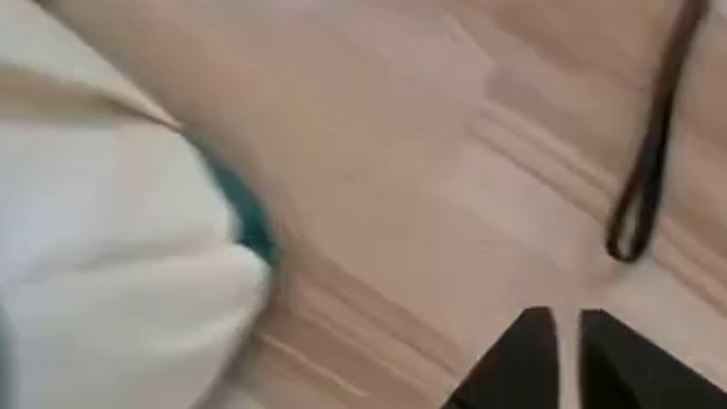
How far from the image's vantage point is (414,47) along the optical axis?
199 millimetres

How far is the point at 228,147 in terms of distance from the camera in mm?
227

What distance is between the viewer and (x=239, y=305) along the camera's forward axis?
0.205 m

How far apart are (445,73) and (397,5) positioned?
0.024 m

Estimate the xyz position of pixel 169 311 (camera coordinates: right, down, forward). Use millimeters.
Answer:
(-47, 27, 192)

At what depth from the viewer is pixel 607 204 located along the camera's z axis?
0.179m

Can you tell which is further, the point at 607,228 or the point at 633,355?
the point at 607,228

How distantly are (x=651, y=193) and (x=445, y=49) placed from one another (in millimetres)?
68

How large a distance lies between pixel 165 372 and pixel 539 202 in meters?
0.107

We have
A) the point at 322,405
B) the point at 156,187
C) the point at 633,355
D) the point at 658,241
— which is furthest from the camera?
the point at 322,405

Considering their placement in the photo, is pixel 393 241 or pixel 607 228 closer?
pixel 607 228

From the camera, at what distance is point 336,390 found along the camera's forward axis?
22.0cm

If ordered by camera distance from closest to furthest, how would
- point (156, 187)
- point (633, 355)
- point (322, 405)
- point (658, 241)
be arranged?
point (633, 355)
point (658, 241)
point (156, 187)
point (322, 405)

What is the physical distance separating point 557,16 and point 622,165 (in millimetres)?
43

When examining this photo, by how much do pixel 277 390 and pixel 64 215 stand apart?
8.5 cm

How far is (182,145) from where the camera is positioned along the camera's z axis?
0.211m

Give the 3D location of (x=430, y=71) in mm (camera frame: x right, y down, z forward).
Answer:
(19, -37, 197)

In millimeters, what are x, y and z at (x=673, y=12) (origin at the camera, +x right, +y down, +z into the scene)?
(78, -49, 168)

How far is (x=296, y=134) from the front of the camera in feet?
0.713

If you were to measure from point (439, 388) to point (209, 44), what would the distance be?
0.124 meters

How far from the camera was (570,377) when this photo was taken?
0.589 ft

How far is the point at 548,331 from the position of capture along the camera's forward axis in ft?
0.306
